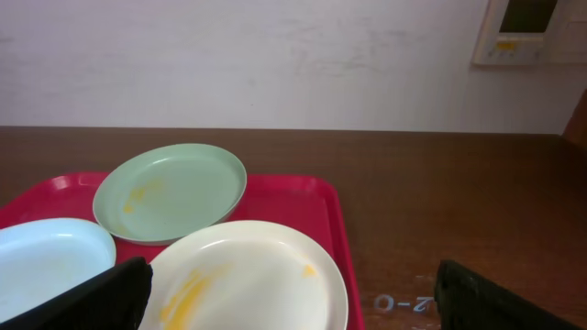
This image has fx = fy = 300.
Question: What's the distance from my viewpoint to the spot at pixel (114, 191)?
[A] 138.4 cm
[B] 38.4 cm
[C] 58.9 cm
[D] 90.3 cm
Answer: B

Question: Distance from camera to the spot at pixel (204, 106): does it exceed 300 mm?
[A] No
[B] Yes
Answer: B

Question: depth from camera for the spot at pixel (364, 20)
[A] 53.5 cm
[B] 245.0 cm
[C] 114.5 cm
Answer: A

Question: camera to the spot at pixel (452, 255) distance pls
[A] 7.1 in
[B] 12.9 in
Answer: B

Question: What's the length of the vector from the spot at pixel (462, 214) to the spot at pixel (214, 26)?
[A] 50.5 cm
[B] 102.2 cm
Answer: A

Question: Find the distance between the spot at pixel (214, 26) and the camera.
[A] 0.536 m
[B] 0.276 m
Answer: A

